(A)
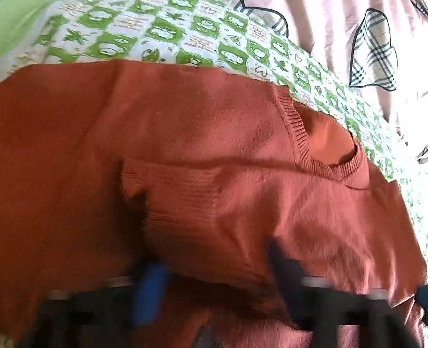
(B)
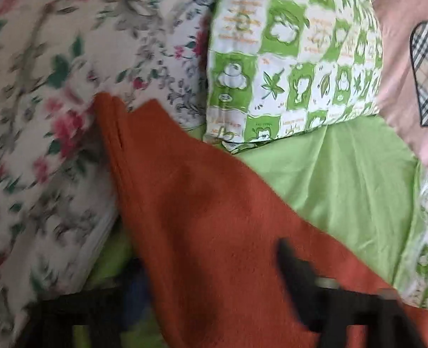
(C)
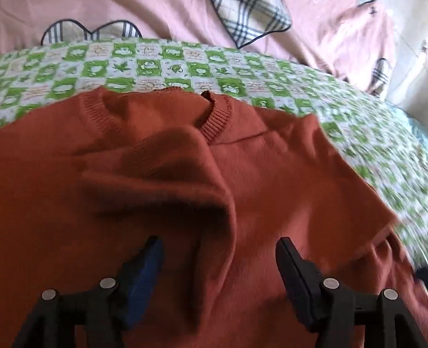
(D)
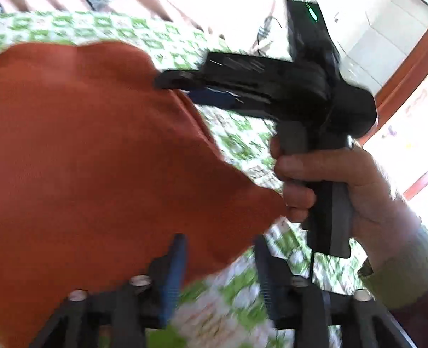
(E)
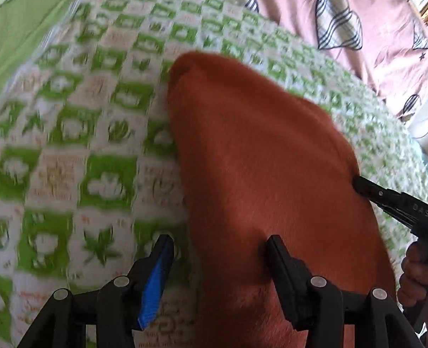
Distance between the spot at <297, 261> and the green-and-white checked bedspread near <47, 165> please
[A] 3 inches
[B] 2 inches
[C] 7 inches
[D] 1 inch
[C] 7 inches
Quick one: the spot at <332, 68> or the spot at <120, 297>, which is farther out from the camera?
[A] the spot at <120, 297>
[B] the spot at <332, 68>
[B] the spot at <332, 68>
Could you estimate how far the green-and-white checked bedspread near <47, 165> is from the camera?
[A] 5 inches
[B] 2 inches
[A] 5 inches
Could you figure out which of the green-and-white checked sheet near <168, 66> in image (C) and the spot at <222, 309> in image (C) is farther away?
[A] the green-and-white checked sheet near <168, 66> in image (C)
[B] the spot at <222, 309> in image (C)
[A] the green-and-white checked sheet near <168, 66> in image (C)
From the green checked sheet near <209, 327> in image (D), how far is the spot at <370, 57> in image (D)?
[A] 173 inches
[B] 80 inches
[B] 80 inches
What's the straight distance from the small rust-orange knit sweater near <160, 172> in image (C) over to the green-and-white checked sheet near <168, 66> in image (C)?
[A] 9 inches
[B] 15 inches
[A] 9 inches
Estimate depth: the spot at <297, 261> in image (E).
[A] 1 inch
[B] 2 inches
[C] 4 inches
[C] 4 inches
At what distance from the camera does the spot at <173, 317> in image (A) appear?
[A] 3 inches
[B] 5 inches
[A] 3 inches
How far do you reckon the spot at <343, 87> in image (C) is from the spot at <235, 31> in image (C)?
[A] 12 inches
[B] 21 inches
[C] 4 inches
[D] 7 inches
[A] 12 inches
